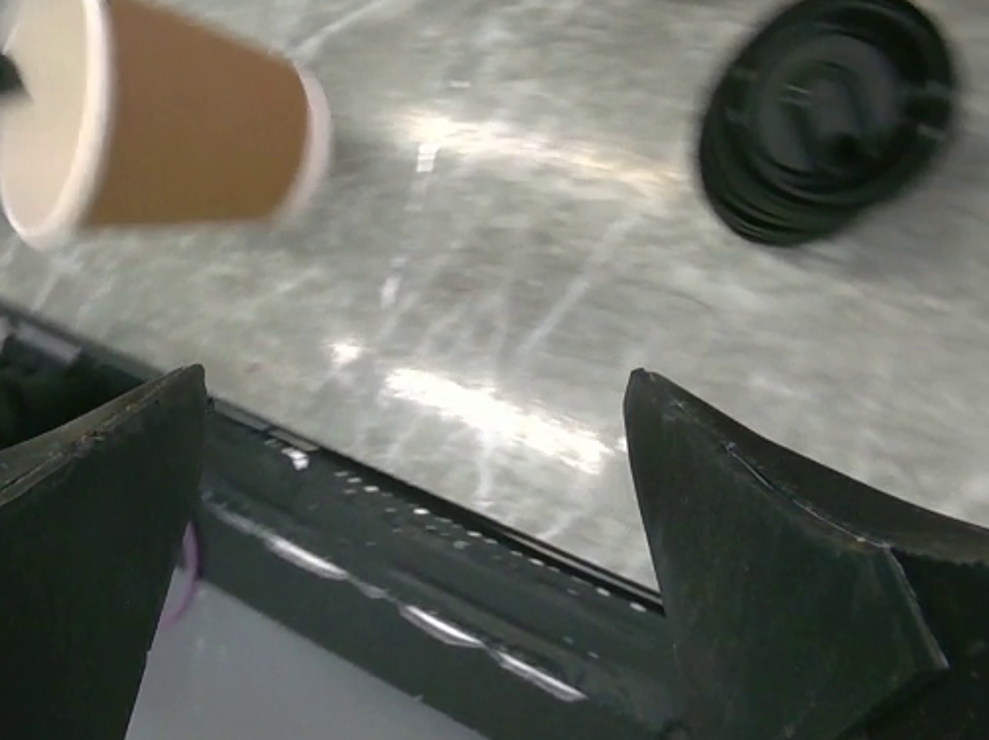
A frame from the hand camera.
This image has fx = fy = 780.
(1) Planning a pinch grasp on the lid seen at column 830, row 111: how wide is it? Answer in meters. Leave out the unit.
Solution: 0.116
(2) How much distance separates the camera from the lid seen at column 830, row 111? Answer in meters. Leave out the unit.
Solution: 0.321
